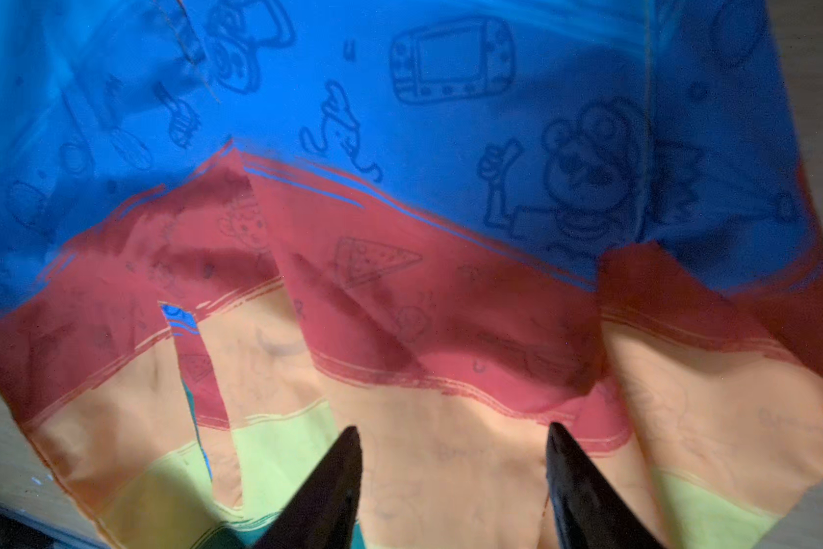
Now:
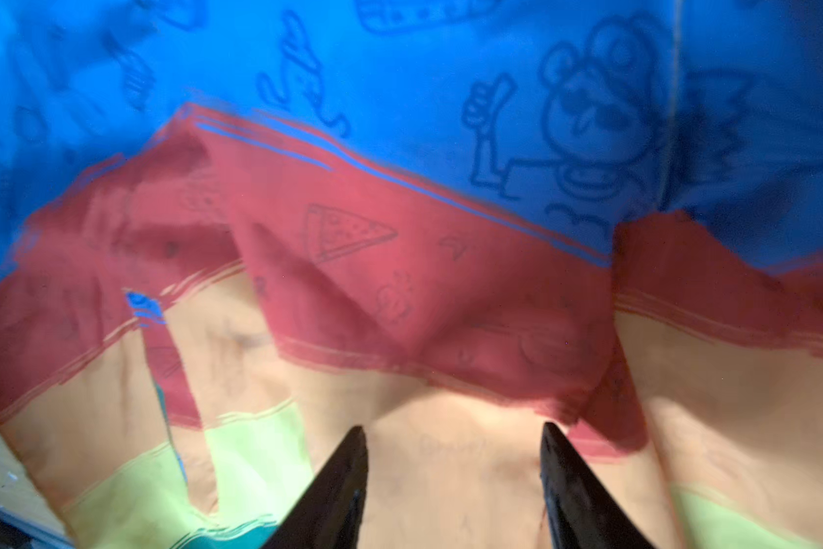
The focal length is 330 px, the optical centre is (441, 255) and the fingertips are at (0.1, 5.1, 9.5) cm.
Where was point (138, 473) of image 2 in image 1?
[166, 470]
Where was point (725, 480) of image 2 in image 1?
[698, 463]
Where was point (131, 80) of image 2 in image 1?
[177, 123]
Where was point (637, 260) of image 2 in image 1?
[621, 280]
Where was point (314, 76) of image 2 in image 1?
[352, 132]
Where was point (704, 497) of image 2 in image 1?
[680, 478]
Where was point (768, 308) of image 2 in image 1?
[725, 321]
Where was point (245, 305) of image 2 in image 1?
[278, 319]
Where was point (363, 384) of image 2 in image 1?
[386, 397]
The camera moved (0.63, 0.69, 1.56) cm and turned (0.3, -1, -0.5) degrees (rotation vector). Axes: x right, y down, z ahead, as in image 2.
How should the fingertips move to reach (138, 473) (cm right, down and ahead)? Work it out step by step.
Match in image 1: (166, 470)
Lens distortion: small
With the camera's turn undone = (166, 470) rotated by (-0.3, 1, 0.5) degrees = (173, 467)
Disparity in x = 173 - 138 = 35 px
Pixels from centre = 173 - 441 = -268 px
Depth = (focal length * move right - pixels from centre * move ahead) / disparity = (330 * 0.63 - (-268) * 1.56) / 35 = (207.9 - (-418.08)) / 35 = 625.98 / 35 = 17.9 cm
Right of the camera ~ -16.5 cm
Down from the camera ~ 11.1 cm
Offset = (right, down, depth) - fingertips = (-16.5, 11.1, 17.9) - (0.1, 5.1, 9.5) = (-16.6, 6.0, 8.4) cm
Is that point where the fingertips would close? no
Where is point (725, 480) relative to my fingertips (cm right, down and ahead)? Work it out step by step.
Match in image 1: (698, 463)
Lens distortion: small
With the camera's turn undone = (698, 463) rotated by (-0.3, 1, 0.5) degrees = (706, 471)
Disparity in x = 706 - 725 = -19 px
Pixels from centre = 706 - 441 = 265 px
Depth = (focal length * move right - pixels from centre * move ahead) / disparity = (330 * 0.63 - 265 * 1.56) / (-19) = (207.9 - 413.4) / (-19) = -205.5 / (-19) = 10.8 cm
Right of the camera ~ 9.3 cm
Down from the camera ~ 6.9 cm
Offset = (right, down, depth) - fingertips = (9.3, 6.9, 10.8) - (0.1, 5.1, 9.5) = (9.2, 1.8, 1.3) cm
Is that point where the fingertips would close? no
